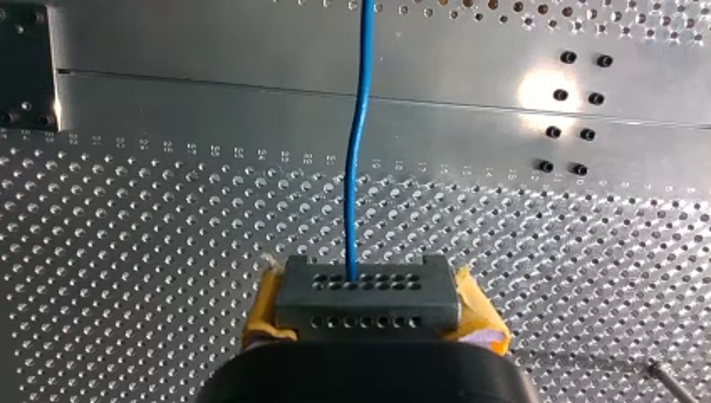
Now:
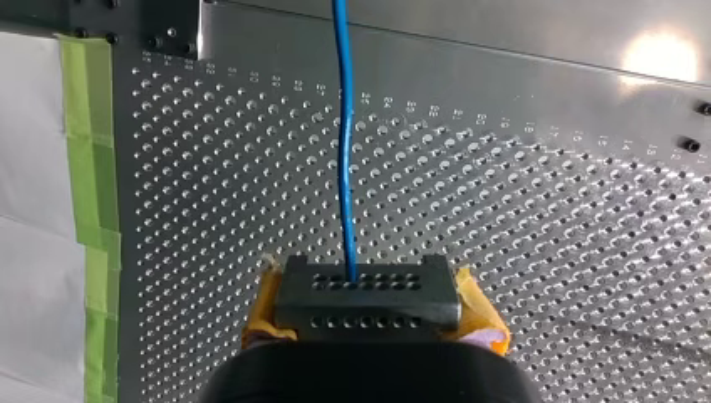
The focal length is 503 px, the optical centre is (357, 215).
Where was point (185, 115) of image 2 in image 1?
[51, 188]
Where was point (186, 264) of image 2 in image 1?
[71, 347]
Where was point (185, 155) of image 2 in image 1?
[55, 230]
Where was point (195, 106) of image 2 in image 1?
[61, 178]
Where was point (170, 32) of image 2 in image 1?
[24, 106]
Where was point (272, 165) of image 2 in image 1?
[152, 230]
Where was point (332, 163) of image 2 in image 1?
[215, 221]
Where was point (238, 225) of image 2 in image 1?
[123, 298]
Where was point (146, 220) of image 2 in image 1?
[21, 306]
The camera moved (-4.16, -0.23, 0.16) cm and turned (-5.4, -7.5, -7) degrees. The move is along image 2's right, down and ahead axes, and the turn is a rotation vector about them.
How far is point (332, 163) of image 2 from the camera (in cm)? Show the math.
Match in image 1: (215, 221)
Lens distortion: small
Without the rotation = (215, 221) rotated by (5.4, 7.5, 7) degrees = (287, 161)
Parallax in x = 287 - 332 = -45 px
Pixels from centre = 287 - 357 = -70 px
Depth = (focal length * move right - pixels from centre * move ahead) / parallax = (503 * (-4.16) - (-70) * 0.16) / (-45) = (-2092.48 - (-11.2)) / (-45) = -2081.28 / (-45) = 46.3 cm
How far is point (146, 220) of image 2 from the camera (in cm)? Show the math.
Match in image 1: (21, 306)
Lens distortion: small
Without the rotation = (21, 306) rotated by (5.4, 7.5, 7) degrees = (106, 219)
Parallax in x = 106 - 146 = -40 px
Pixels from centre = 106 - 357 = -251 px
Depth = (focal length * move right - pixels from centre * move ahead) / parallax = (503 * (-4.16) - (-251) * 0.16) / (-40) = (-2092.48 - (-40.16)) / (-40) = -2052.32 / (-40) = 51.3 cm
